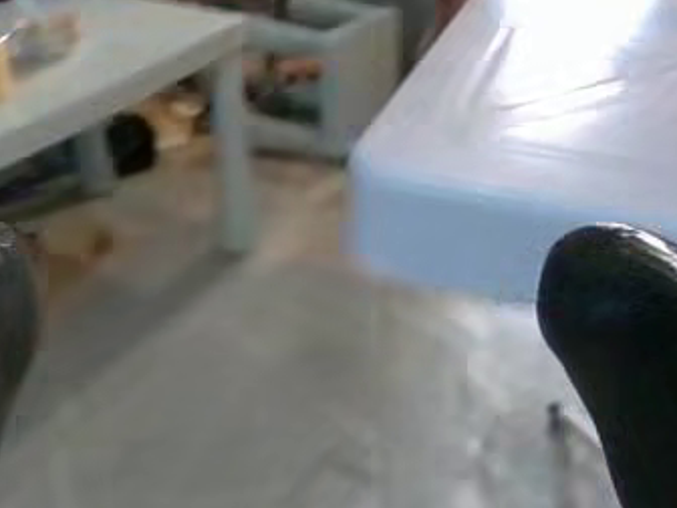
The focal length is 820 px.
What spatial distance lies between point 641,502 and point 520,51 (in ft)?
1.14

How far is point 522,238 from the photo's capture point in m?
0.29

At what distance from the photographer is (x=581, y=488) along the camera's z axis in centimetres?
112.6

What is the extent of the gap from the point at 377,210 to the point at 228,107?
111.5 cm

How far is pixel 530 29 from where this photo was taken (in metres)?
0.44

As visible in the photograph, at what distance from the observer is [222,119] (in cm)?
138.9

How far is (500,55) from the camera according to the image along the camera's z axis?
40.5cm

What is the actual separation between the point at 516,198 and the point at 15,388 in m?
0.22

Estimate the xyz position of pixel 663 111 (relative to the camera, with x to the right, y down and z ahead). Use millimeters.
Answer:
(128, -57, 341)

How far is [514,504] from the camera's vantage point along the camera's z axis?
1.10m

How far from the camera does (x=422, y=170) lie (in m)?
0.30

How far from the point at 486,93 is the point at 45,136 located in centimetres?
79.4

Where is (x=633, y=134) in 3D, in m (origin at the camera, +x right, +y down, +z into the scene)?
(0.111, -0.046, 0.327)

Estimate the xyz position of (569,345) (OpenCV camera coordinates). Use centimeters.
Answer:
(2.7, 1.1, 10.2)

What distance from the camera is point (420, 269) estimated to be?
1.013 ft

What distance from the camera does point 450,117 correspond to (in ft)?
1.13
